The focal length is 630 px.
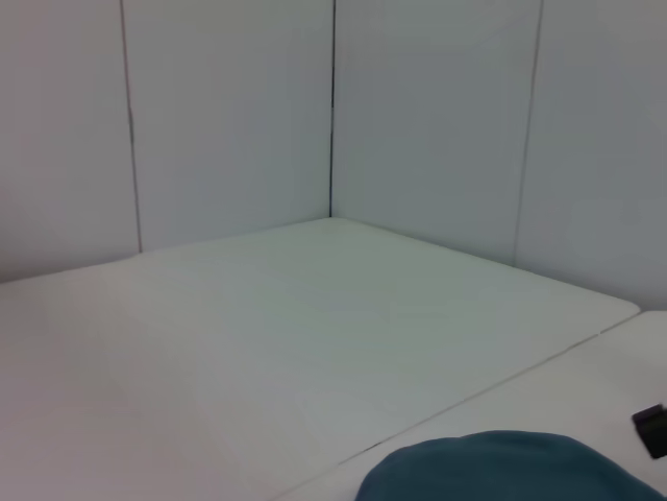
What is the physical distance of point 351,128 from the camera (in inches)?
45.46

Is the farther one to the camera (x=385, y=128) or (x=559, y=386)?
(x=385, y=128)

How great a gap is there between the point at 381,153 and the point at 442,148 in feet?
0.432

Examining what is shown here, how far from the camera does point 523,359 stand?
0.647 m

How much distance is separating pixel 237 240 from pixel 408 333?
439 mm

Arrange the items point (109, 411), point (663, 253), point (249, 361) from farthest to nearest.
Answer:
point (663, 253)
point (249, 361)
point (109, 411)

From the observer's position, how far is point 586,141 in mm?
842

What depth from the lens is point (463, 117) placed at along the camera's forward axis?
0.975 m

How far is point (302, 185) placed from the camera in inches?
45.96

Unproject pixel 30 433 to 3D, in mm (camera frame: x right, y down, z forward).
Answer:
(-235, 142, 508)

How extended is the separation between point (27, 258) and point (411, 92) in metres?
0.631

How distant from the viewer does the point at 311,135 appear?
1155mm

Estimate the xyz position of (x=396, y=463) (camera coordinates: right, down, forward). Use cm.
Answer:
(4.4, 13.1, 40.1)

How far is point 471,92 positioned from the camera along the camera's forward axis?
95.8 centimetres

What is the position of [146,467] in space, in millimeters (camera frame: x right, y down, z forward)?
(-132, 155, 467)

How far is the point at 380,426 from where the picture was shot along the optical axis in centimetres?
52.3

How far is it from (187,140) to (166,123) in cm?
4.3

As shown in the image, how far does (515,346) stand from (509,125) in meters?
0.379

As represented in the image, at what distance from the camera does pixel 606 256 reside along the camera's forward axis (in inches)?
33.44

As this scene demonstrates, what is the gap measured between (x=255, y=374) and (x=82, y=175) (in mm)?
456

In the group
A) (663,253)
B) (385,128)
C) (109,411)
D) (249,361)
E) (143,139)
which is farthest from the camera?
(385,128)

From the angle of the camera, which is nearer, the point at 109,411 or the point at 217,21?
the point at 109,411

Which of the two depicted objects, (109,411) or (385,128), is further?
(385,128)
